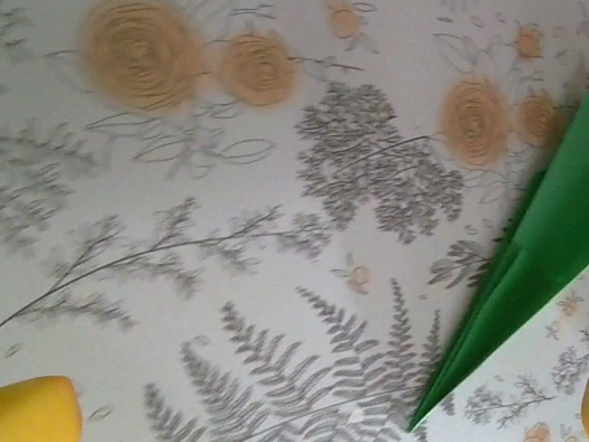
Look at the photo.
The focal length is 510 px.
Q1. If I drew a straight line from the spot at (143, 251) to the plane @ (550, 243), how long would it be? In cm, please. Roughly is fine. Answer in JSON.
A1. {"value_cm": 19}

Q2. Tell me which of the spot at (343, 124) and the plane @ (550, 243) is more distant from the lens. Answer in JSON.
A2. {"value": "plane @ (550, 243)"}

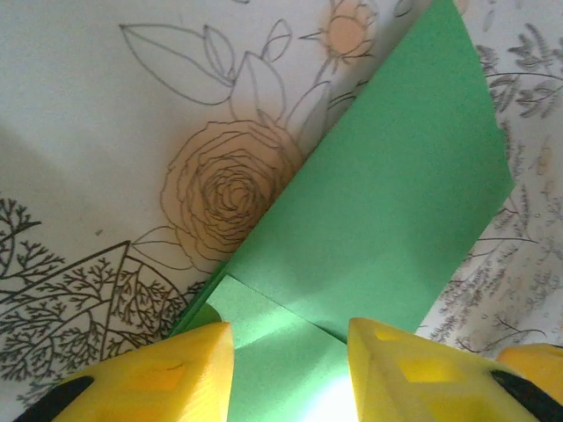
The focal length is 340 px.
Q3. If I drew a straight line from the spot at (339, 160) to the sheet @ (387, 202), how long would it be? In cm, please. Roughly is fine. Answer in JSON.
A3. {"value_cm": 3}

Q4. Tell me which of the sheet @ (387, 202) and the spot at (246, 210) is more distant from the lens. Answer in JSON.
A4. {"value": "sheet @ (387, 202)"}

